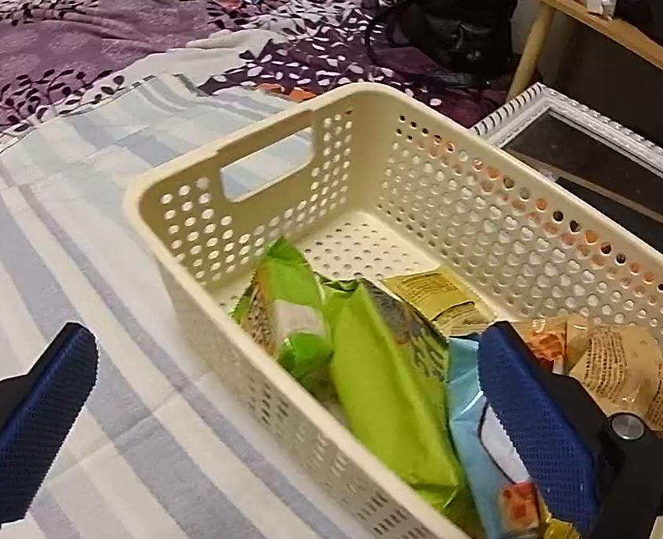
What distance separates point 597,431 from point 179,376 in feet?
0.774

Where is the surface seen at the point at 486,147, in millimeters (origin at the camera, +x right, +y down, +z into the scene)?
(93, -69, 268)

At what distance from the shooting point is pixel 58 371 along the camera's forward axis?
3.44 inches

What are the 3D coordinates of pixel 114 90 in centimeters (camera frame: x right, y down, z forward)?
(-31.9, -25.8, 62.1)

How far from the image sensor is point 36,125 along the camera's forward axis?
54.8 cm

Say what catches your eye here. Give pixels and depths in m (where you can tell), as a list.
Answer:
- white-framed mirror [640,167]
- bright green packet [390,393]: 0.194 m
- cream perforated basket [195,222]: 0.255 m

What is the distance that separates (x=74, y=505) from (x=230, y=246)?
0.587 ft

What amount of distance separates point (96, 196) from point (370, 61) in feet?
1.799

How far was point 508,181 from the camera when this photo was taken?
0.892ft

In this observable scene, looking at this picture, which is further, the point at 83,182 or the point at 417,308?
the point at 83,182

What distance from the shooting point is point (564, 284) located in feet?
0.884

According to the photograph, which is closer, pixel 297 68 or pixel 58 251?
pixel 58 251

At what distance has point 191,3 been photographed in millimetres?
851

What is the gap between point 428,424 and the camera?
17.4cm

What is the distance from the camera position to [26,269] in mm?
308

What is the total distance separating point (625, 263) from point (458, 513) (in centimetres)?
16.6

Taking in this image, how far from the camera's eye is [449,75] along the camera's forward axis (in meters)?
0.710

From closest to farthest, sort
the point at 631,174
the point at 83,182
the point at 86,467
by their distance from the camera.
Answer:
the point at 86,467 → the point at 83,182 → the point at 631,174
